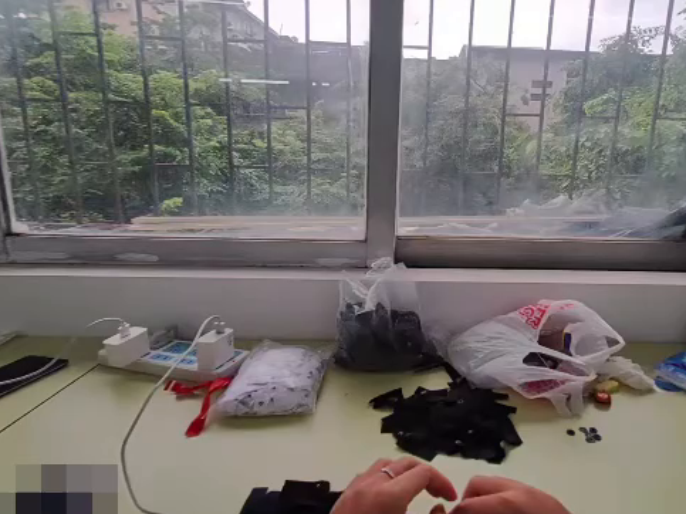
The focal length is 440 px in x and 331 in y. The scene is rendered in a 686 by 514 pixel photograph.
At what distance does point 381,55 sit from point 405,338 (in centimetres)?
58.2

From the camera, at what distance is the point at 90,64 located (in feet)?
18.787

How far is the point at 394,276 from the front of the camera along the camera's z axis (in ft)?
2.262

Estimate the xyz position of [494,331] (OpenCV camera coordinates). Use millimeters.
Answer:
(233, 152, 684)

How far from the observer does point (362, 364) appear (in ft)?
2.300

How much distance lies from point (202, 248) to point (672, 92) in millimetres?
2831

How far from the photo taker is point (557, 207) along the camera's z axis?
1.032 meters

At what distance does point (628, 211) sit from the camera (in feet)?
2.793

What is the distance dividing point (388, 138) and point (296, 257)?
332mm

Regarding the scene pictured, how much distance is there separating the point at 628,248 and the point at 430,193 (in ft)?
16.276

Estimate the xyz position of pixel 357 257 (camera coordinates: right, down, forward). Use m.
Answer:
(0.029, -0.001, 0.831)

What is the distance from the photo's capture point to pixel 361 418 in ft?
2.053

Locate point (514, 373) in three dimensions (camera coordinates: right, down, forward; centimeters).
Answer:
(22.5, 20.1, 59.1)

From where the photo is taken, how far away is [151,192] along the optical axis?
249.04 inches

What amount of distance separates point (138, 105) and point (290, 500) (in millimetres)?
6325

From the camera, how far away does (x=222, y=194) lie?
5.544m

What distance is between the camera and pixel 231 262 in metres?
0.897
